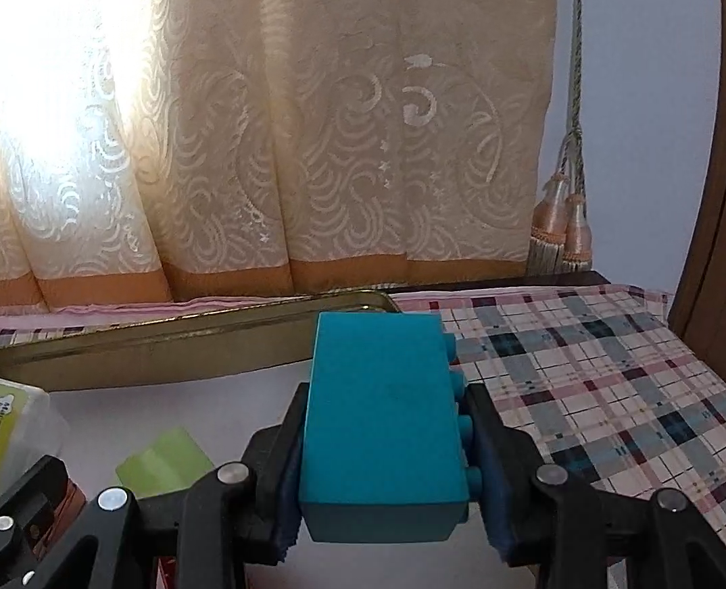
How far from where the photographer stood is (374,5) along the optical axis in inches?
8.69

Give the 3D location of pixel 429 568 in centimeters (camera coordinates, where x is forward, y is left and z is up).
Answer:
(13.5, -2.4, -10.7)

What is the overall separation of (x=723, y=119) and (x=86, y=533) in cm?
68.3

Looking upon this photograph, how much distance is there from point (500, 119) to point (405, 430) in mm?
262

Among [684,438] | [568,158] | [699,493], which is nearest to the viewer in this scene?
[699,493]

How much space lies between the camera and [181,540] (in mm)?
58

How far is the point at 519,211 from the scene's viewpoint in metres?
0.327

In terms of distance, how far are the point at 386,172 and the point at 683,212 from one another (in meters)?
0.433

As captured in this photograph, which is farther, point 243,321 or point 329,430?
point 243,321

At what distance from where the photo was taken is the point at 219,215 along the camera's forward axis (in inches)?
11.57

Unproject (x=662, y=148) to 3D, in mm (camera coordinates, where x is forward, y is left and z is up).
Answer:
(375, -352, 173)

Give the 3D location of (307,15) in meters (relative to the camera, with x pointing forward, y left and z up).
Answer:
(0.221, 0.038, 0.178)

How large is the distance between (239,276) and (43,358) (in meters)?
0.168

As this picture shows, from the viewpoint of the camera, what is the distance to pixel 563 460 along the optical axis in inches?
7.36

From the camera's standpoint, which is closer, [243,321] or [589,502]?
[589,502]

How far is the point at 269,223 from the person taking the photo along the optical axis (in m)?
0.304

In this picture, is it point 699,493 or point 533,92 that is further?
point 533,92

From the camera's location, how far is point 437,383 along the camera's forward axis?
109mm

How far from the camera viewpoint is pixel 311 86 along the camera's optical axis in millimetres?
250

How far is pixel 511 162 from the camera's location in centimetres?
29.9

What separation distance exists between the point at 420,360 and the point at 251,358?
15.2 centimetres

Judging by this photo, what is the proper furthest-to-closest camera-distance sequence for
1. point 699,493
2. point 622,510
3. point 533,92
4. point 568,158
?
point 568,158 > point 533,92 > point 699,493 > point 622,510

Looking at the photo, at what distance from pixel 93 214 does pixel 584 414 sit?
0.371m
